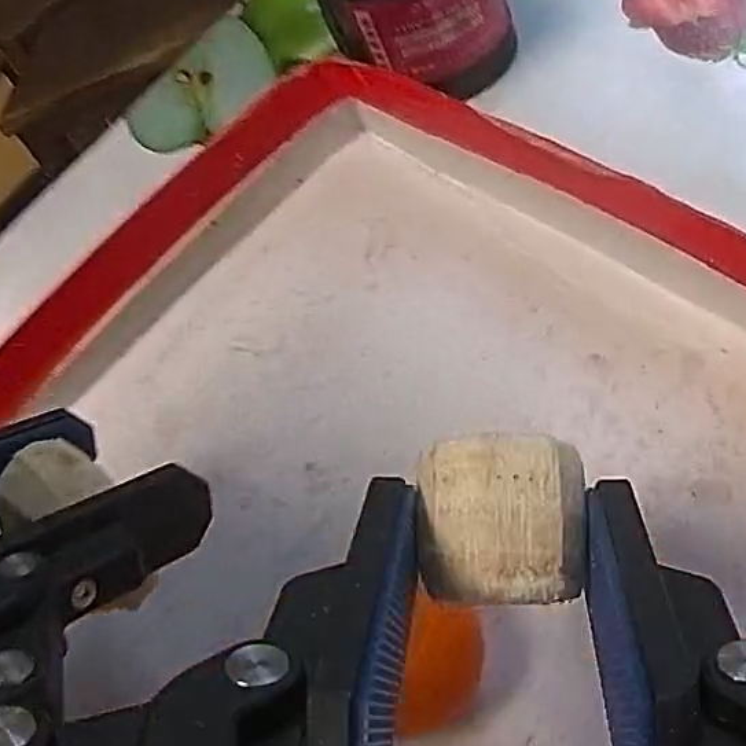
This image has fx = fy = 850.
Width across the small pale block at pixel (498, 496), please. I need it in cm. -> 2.3
